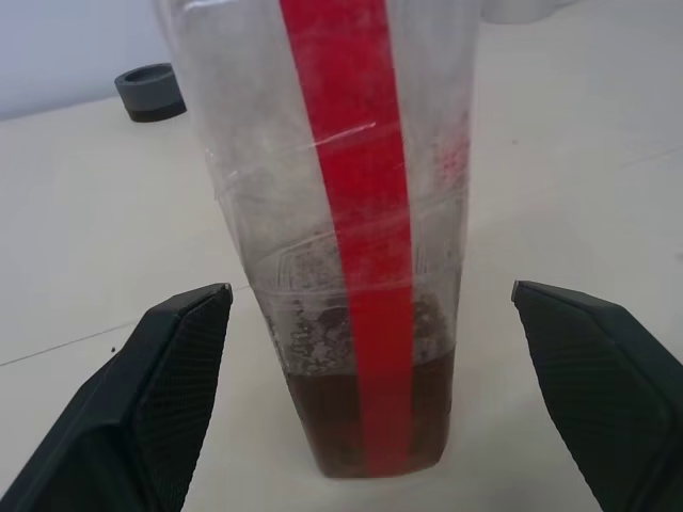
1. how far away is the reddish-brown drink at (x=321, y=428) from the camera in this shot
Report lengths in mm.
109 millimeters.
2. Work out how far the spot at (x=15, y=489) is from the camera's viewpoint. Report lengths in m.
That's 0.052 meters.
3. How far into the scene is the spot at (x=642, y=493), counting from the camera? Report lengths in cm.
It's 6.1 centimeters away.
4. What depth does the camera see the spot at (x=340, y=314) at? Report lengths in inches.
That's 3.4 inches.
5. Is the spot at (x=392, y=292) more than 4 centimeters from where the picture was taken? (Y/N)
Y.
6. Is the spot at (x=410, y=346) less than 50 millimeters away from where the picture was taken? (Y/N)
N.
